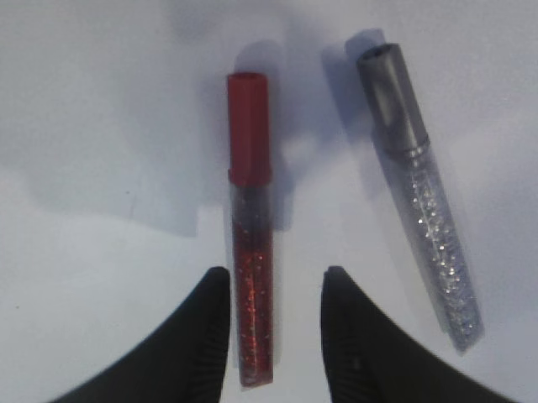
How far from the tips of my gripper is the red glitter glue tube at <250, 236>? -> 24 mm
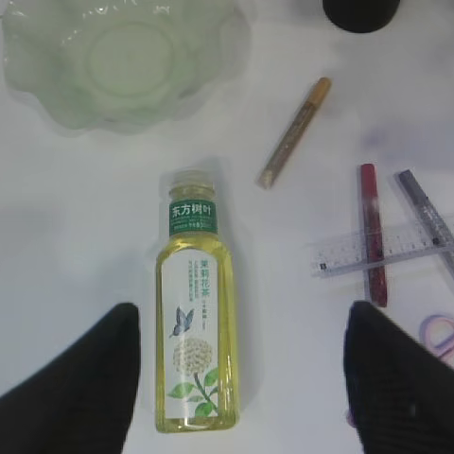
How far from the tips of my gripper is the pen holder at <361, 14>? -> 441 mm
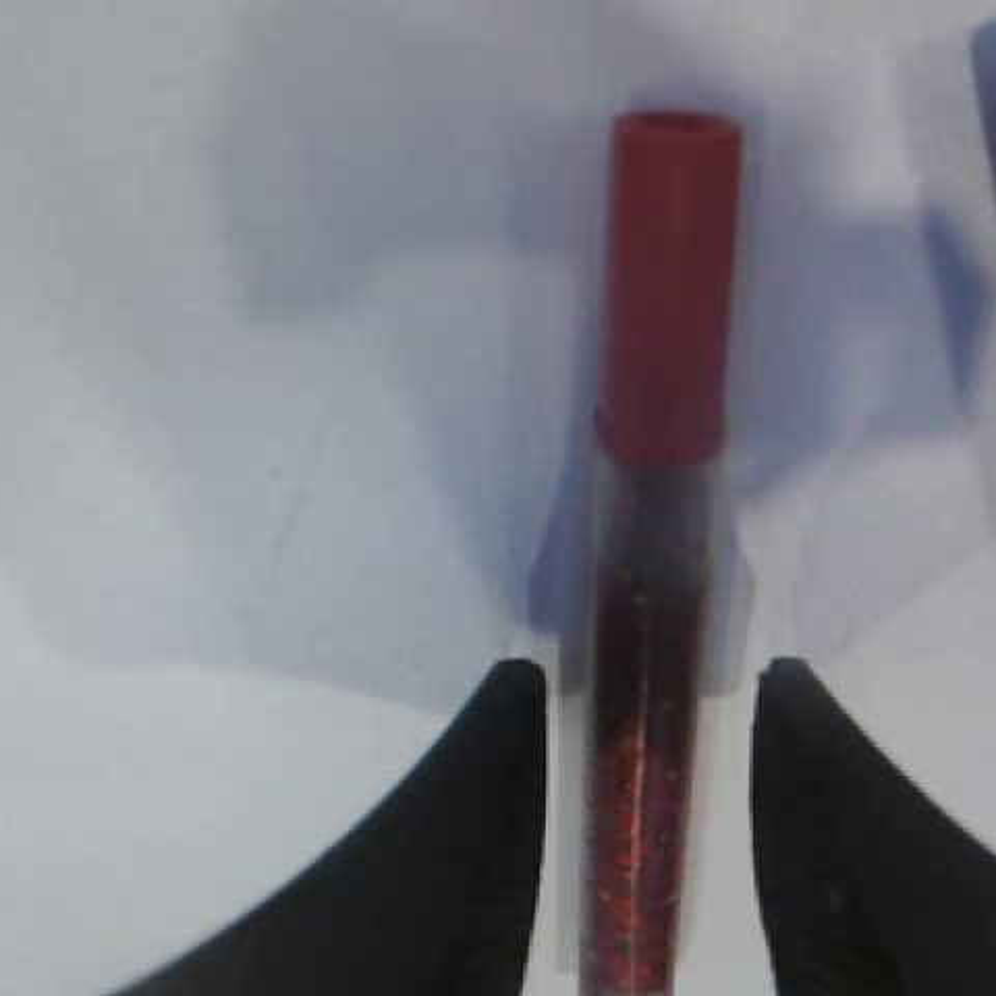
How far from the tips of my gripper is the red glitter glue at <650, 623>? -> 16 mm
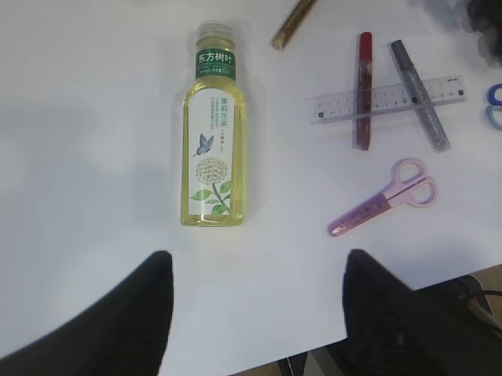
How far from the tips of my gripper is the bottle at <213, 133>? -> 248 mm
